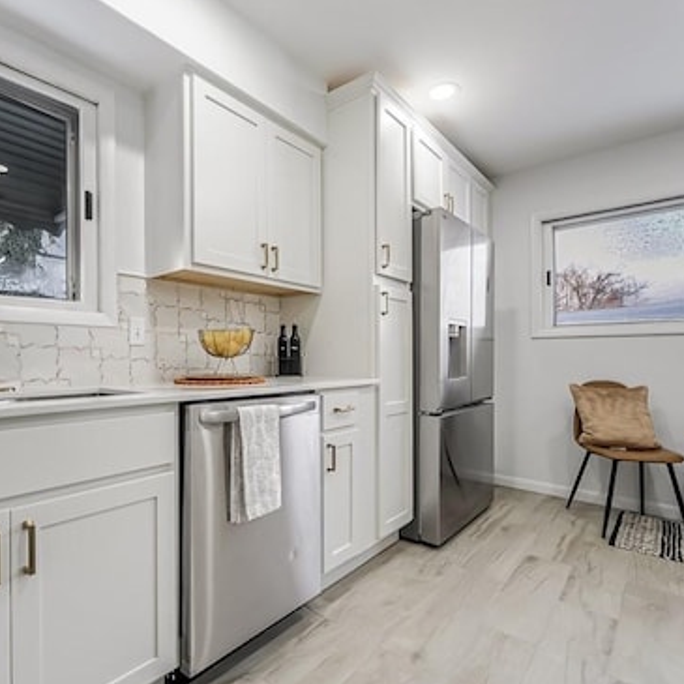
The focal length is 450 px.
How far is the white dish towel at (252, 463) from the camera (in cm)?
150.7
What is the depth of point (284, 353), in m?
2.53
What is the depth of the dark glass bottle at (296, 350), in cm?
251.6
